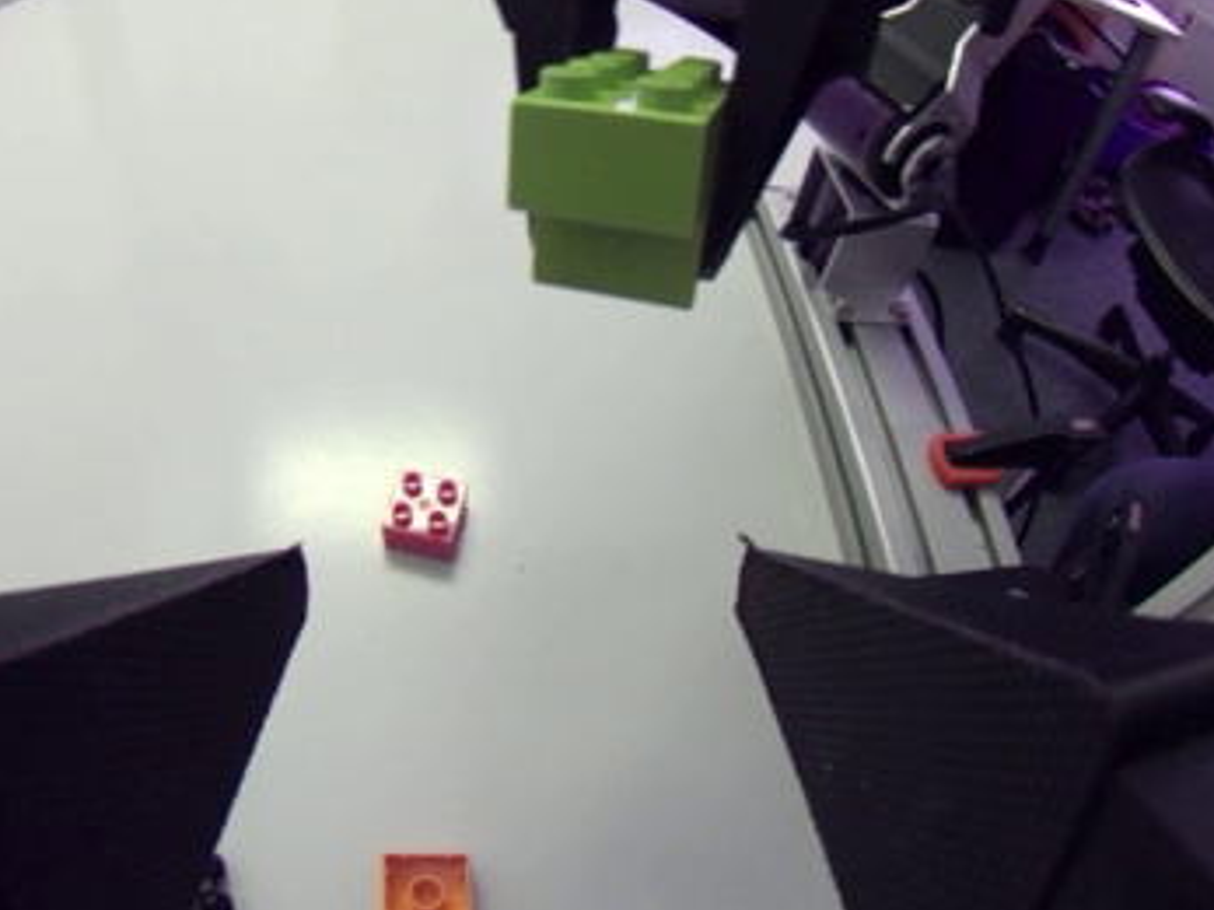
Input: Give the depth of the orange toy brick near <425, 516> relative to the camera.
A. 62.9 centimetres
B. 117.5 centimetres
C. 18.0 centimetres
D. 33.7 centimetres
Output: D
